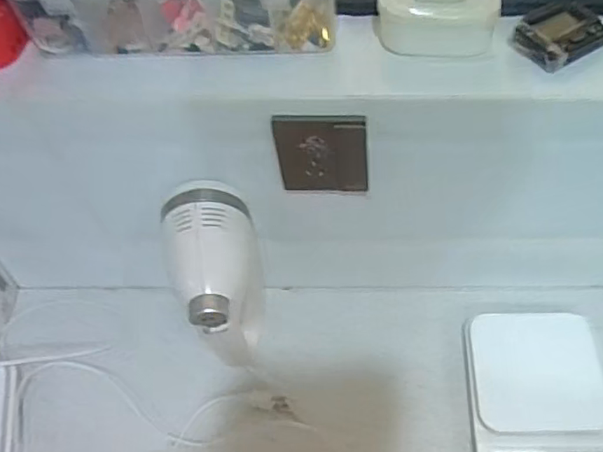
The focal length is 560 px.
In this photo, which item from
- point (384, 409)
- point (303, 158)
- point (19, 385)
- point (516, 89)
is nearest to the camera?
point (516, 89)

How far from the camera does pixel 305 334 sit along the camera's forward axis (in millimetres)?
700

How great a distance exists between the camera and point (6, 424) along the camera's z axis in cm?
64.3

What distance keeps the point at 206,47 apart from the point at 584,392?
0.513 m

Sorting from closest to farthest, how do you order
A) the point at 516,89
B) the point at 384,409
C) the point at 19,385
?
1. the point at 516,89
2. the point at 384,409
3. the point at 19,385

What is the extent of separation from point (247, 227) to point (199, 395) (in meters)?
0.214

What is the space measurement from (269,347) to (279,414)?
0.090 metres

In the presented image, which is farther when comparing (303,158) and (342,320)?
(342,320)

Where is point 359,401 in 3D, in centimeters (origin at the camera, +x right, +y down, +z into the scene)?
(6.6, 19.8, 62.0)

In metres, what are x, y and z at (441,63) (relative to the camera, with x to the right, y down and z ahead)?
(0.131, -0.151, 0.516)

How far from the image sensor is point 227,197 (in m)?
0.596

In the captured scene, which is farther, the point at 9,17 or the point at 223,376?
the point at 223,376

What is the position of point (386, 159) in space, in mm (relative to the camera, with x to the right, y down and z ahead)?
(104, -79, 667)

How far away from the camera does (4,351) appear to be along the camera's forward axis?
0.721m

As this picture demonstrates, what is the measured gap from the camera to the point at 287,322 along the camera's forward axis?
70.6 cm

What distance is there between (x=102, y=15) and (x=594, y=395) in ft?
1.990

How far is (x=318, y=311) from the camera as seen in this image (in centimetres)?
72.0

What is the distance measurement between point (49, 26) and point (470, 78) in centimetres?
37.5

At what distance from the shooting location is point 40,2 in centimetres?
51.4

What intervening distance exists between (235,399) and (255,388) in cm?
2.5

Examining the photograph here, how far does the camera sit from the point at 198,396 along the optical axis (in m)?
0.651

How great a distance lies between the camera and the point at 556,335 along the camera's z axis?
1.964 ft

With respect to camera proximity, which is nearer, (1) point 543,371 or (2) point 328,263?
(1) point 543,371
